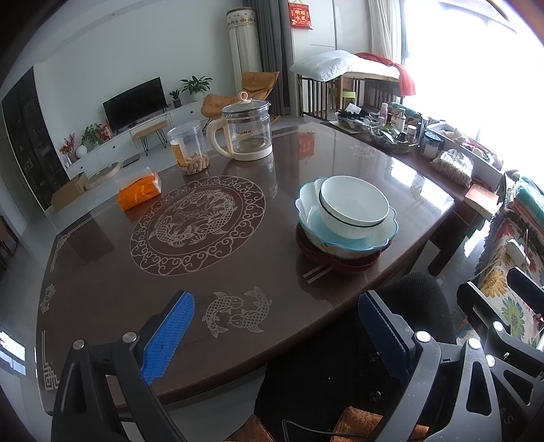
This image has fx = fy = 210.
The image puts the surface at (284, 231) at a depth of 424 millimeters.
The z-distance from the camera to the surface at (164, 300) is 333 millimeters.
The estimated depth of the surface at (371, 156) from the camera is 631 millimeters.
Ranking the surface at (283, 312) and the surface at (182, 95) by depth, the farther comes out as the surface at (182, 95).
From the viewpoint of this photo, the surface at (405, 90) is 1823 millimeters away.
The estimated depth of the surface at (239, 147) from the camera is 626 millimeters.
